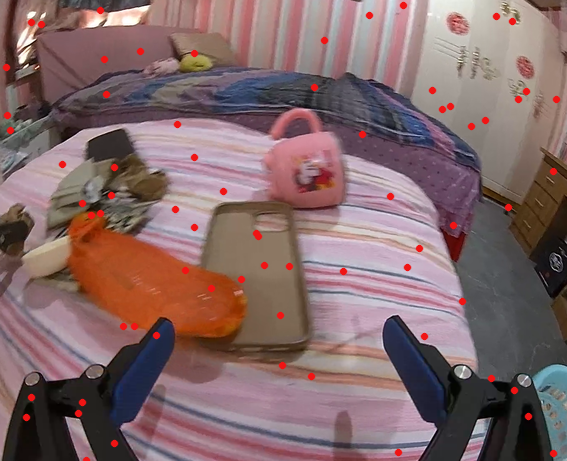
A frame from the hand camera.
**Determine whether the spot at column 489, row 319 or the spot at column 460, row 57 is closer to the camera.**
spot at column 489, row 319

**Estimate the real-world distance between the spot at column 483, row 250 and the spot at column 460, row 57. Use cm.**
153.1

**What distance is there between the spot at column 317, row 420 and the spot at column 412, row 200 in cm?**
28.2

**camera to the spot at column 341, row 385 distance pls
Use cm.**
12.6

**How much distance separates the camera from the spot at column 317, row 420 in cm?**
10.8

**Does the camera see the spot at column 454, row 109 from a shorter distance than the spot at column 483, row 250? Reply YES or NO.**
NO

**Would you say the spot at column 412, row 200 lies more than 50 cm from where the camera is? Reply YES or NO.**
NO

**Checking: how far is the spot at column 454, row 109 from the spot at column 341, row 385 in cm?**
230.5

